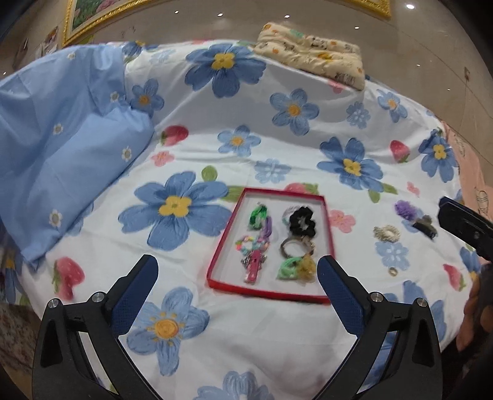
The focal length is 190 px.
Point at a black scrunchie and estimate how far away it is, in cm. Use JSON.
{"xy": [302, 225], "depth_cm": 38.7}
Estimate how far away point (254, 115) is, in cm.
59.9
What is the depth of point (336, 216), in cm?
42.6
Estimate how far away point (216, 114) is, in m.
0.612
